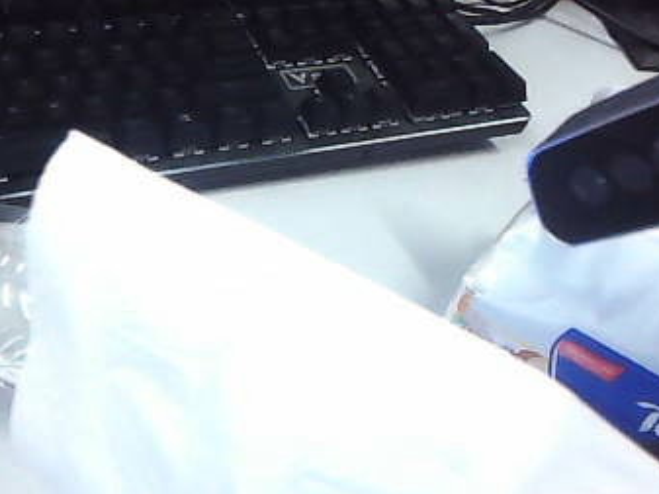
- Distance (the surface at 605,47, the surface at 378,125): 257 mm.
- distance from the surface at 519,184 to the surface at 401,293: 123 mm.
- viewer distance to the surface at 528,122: 510 mm.
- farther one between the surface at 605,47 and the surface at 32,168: The surface at 605,47.
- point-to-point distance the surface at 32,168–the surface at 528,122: 277 mm.
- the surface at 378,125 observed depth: 471 mm.
